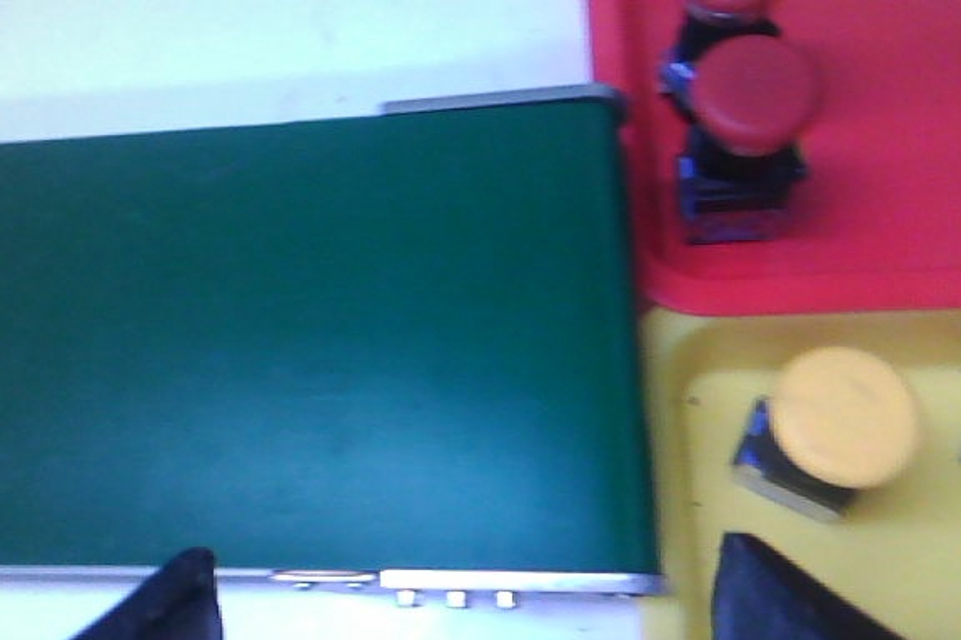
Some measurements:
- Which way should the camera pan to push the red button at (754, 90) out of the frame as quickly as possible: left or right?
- Left
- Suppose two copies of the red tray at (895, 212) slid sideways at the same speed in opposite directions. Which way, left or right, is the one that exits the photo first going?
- Right
